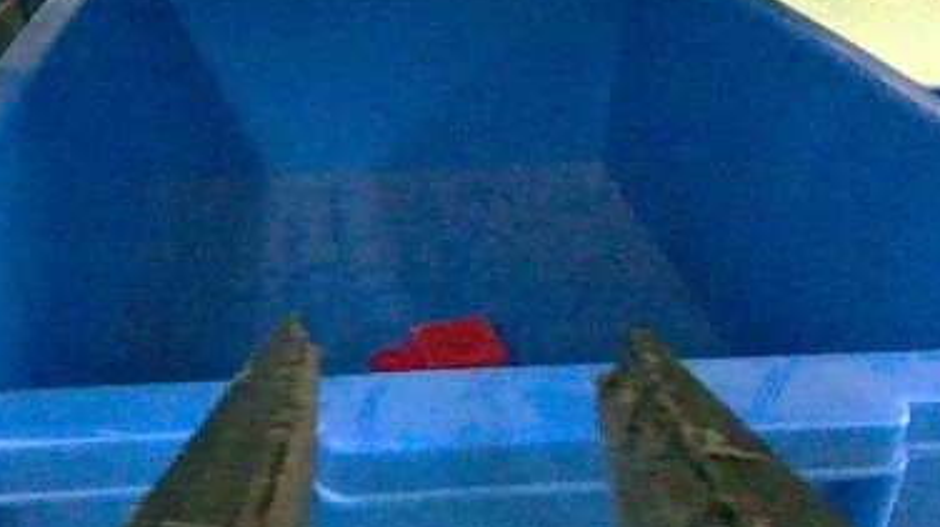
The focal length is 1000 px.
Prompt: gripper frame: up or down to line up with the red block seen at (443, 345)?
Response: down

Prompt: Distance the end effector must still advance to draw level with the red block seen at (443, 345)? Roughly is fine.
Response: approximately 0.26 m

